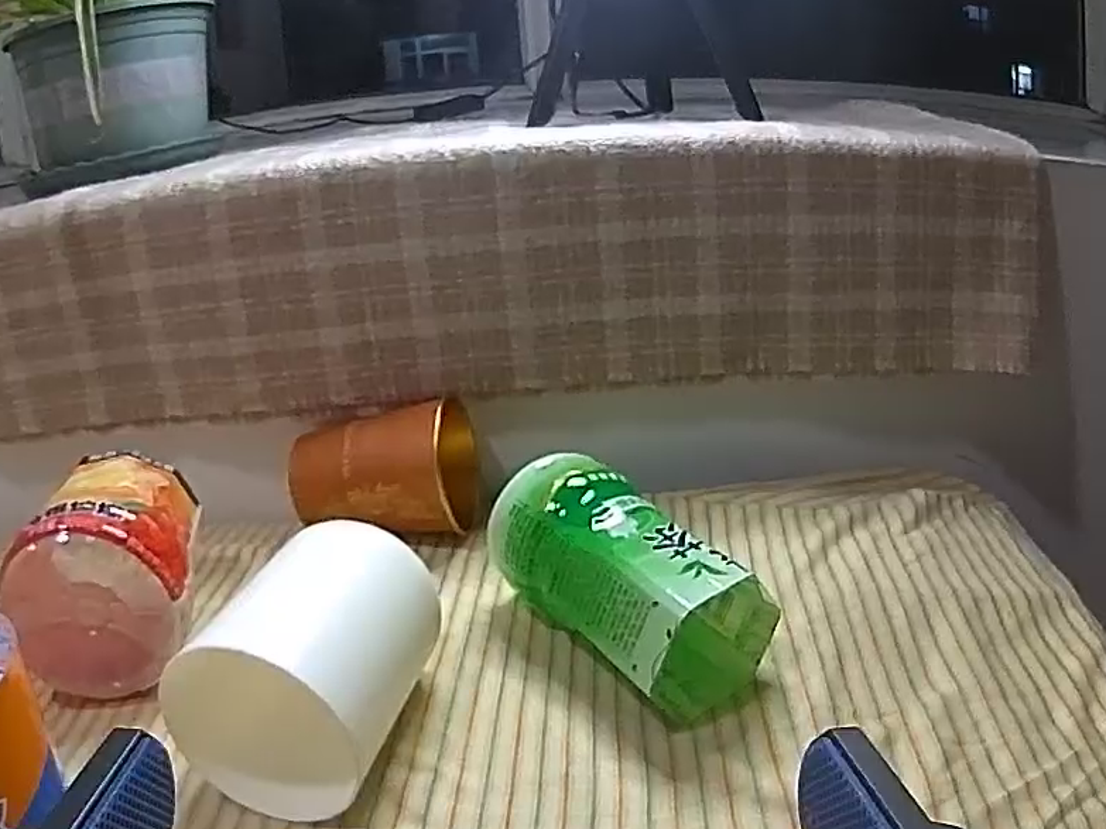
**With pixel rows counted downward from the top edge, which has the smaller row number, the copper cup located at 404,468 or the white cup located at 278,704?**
The copper cup.

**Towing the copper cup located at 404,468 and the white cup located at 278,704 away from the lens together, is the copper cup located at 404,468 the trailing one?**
No.

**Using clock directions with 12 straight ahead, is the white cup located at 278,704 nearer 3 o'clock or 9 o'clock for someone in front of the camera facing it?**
3 o'clock.

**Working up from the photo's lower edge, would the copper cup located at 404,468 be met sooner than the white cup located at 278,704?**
No.

